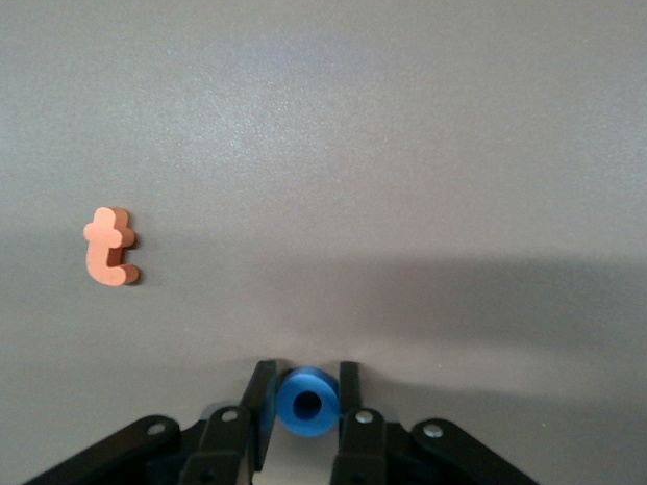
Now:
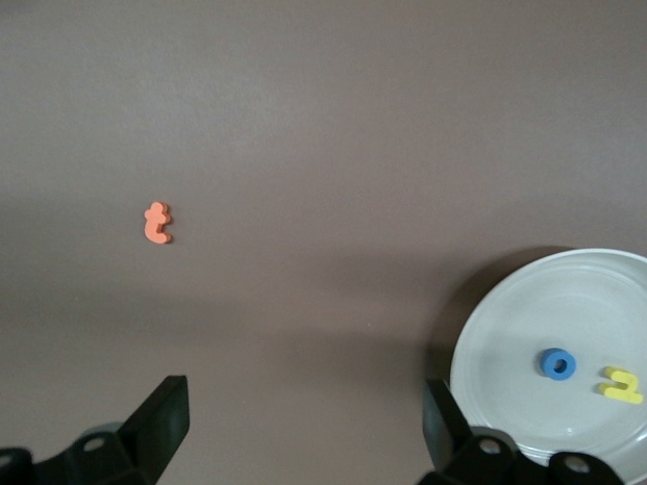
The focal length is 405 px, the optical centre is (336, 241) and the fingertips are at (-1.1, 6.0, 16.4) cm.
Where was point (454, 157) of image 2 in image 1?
out of view
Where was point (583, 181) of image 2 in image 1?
out of view
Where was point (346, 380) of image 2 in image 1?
out of view
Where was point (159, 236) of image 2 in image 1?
[114, 273]
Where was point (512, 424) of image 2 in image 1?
out of view
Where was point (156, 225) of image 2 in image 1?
[107, 252]
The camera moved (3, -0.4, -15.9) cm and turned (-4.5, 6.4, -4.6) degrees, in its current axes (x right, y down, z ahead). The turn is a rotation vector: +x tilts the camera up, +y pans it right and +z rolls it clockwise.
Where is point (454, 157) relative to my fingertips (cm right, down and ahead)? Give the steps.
Same point in image 1: out of view, so can't triangulate
Estimated depth ~ 30.1 cm
Right of the camera = (x - centre x) * depth / focal length = (454 - 336) * 30.1 / 405 = 8.8 cm
Down from the camera = (y - centre y) * depth / focal length = (157 - 241) * 30.1 / 405 = -6.2 cm
From the fingertips = (right, down, depth) - fingertips = (8.8, -6.2, 30.1) - (-1.1, 6.0, 16.4) = (9.9, -12.2, 13.7) cm
Between the fingers? no
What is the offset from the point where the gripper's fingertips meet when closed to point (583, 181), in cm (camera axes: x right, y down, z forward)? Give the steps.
Same point in image 1: out of view, so can't triangulate
Estimated depth ~ 30.1 cm
Right of the camera ~ 18.7 cm
Down from the camera ~ -4.5 cm
From the fingertips = (right, down, depth) - fingertips = (18.7, -4.5, 30.1) - (-1.1, 6.0, 16.4) = (19.8, -10.5, 13.7) cm
Between the fingers? no
